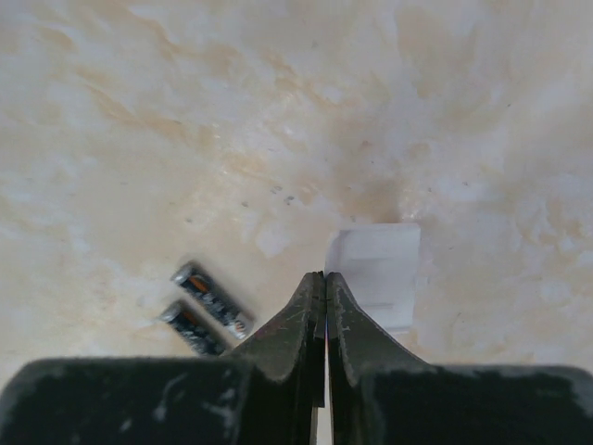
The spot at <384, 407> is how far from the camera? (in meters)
0.031 m

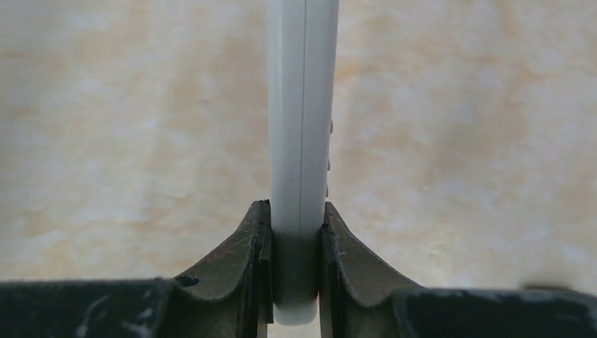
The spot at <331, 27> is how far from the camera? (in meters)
0.083 m

